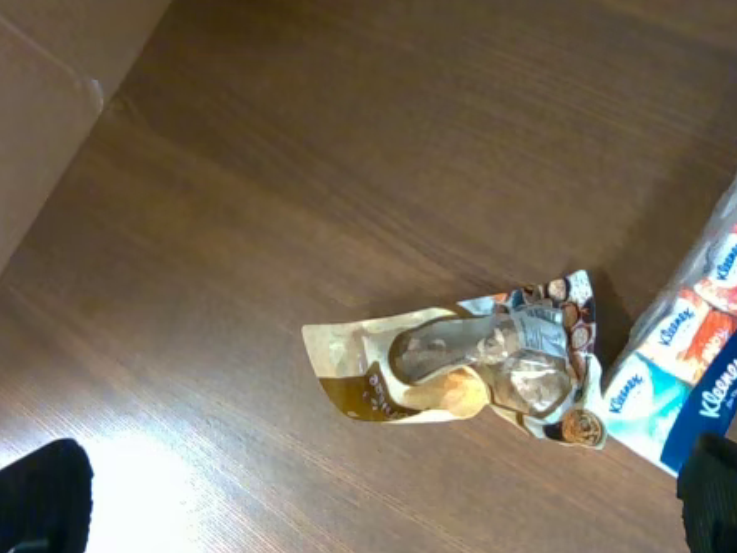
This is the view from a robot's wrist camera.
- How far do you reckon the point at (183, 432) is from the point at (438, 495)?
(A) 38.0 centimetres
(B) 13.0 centimetres
(C) 65.0 centimetres
(D) 22.3 centimetres
- (D) 22.3 centimetres
- whats closer to the camera the point at (5, 330) or the point at (438, 495)
(A) the point at (438, 495)
(B) the point at (5, 330)
- (A) the point at (438, 495)
- Can you tell how far the point at (112, 265) is from the camera?
(A) 28.1 centimetres
(B) 52.9 centimetres
- (B) 52.9 centimetres
- What's the depth to the point at (74, 72)?
(A) 142.7 centimetres
(B) 233.5 centimetres
(C) 87.2 centimetres
(D) 53.3 centimetres
- (D) 53.3 centimetres
- i need the depth for the point at (20, 232)
(A) 221.2 centimetres
(B) 55.9 centimetres
(C) 111.2 centimetres
- (B) 55.9 centimetres
- Pick the farther one: the point at (657, 305) or the point at (183, 432).
(A) the point at (183, 432)
(B) the point at (657, 305)
- (A) the point at (183, 432)
